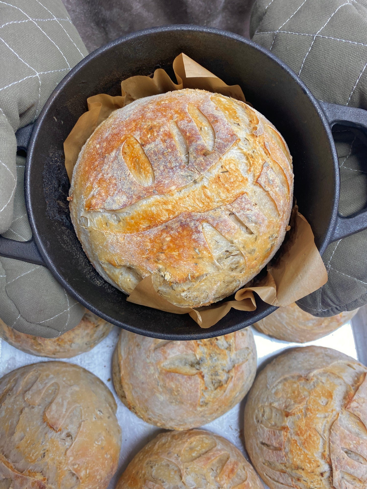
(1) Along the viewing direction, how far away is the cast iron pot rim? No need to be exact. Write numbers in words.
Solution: thirty-five centimetres
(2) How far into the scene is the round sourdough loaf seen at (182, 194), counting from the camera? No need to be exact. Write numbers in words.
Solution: thirty-three centimetres
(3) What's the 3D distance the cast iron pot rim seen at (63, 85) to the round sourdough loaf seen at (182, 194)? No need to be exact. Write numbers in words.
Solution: fourteen centimetres
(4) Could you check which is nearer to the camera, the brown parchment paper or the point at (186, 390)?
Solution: the brown parchment paper
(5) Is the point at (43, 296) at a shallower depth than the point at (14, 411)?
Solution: yes
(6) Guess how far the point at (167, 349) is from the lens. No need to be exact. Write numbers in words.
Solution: forty-nine centimetres
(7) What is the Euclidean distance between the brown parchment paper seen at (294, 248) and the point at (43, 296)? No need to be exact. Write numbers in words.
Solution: twenty-four centimetres
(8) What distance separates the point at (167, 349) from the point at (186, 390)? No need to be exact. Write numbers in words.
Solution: five centimetres
